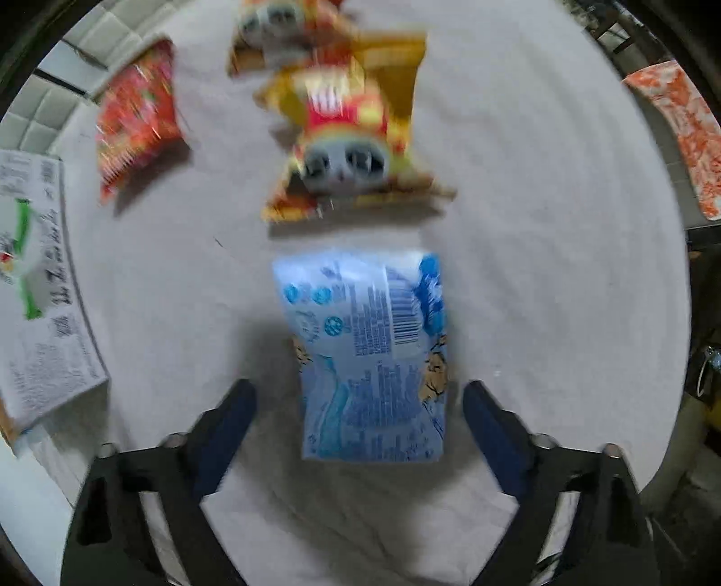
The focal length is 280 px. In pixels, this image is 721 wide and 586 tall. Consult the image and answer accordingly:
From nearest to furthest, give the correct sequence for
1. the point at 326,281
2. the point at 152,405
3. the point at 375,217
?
the point at 326,281 < the point at 375,217 < the point at 152,405

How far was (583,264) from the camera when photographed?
0.386 feet

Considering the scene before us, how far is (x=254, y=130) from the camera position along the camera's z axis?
0.408ft

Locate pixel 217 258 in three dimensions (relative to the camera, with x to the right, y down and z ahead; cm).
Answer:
(-7.7, -2.7, 13.9)

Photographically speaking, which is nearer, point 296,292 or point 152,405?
point 296,292

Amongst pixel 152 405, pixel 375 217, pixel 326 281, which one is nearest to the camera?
pixel 326 281

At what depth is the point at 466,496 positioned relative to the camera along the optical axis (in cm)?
14.8

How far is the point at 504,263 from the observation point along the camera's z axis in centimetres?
12.2

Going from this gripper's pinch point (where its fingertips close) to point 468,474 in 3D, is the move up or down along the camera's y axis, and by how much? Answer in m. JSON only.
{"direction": "down", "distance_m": 0.070}

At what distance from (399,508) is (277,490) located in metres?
0.085

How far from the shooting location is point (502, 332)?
12.7 cm

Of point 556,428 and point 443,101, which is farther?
point 556,428

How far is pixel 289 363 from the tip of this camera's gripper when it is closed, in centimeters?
4.1

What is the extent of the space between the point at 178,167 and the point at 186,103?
0.049m

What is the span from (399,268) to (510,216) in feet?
0.226

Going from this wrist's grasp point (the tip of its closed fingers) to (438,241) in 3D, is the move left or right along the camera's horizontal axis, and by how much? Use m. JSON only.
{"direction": "right", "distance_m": 0.037}

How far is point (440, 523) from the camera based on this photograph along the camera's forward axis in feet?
0.504

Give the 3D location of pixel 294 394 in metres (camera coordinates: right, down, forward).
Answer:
(-0.035, 0.048, 0.146)

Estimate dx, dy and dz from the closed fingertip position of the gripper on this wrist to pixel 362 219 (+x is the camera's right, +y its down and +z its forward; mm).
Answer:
(1, -79, 0)

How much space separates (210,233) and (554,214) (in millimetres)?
190

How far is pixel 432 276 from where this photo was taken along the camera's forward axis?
10.8cm

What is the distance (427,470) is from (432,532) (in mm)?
75

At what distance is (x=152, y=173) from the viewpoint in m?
0.131

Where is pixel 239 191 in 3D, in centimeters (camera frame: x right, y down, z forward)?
(-6.4, -6.3, 13.2)

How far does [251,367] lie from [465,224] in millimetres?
134

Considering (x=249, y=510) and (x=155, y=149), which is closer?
(x=155, y=149)

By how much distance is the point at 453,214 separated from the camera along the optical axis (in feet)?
0.401
